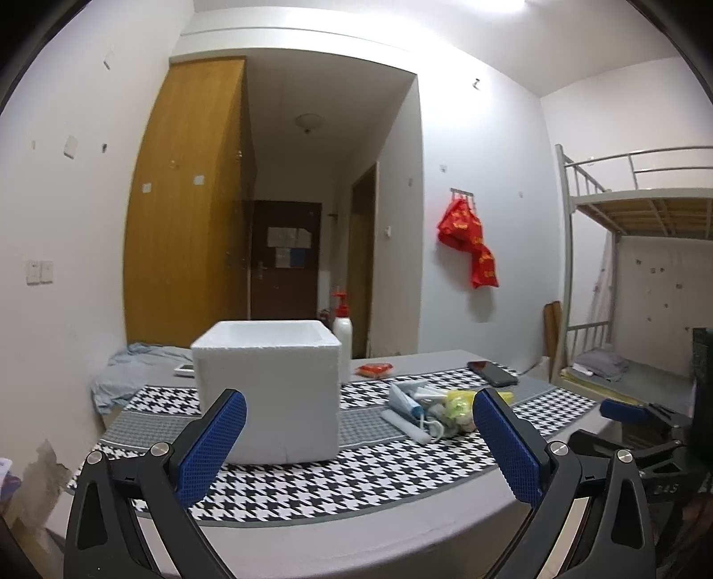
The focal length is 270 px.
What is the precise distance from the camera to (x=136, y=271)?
1.220 meters

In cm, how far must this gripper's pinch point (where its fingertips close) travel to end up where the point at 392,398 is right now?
37.1

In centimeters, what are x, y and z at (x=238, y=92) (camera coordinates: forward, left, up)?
(133.6, 84.2, 152.6)

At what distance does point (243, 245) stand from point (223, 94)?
6.670 ft

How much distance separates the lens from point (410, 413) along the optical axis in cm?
41.6

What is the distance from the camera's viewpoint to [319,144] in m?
2.907

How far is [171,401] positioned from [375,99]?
257.0cm

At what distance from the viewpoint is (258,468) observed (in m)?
0.293

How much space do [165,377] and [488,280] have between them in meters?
1.830

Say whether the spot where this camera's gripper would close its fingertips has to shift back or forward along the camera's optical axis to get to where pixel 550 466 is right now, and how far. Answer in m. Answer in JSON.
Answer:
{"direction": "back", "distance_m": 0.072}

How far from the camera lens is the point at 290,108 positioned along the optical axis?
205.4 centimetres

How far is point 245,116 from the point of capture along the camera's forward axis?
1.823 metres

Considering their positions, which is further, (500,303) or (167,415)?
(500,303)

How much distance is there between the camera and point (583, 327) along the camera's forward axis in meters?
1.354

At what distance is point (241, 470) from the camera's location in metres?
0.281

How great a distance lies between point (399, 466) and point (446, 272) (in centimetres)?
153.8

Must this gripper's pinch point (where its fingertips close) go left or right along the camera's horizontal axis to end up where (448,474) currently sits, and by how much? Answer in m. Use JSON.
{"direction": "right", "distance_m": 0.116}

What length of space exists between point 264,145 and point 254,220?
3.930 ft

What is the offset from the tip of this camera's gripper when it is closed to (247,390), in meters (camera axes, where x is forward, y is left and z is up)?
(0.152, 0.125, -0.056)

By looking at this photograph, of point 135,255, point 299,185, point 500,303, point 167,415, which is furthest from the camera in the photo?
point 299,185

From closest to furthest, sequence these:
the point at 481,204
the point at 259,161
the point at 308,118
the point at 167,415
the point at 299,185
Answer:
the point at 167,415 < the point at 481,204 < the point at 308,118 < the point at 259,161 < the point at 299,185

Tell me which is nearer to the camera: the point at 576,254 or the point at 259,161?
the point at 576,254

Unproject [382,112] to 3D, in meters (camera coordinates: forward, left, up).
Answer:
(2.107, -0.228, 1.874)

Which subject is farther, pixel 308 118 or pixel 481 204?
pixel 308 118

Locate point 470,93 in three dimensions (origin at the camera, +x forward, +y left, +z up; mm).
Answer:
(1595, -928, 1791)

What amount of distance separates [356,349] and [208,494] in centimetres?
299.0

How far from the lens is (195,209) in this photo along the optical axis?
1.292 metres
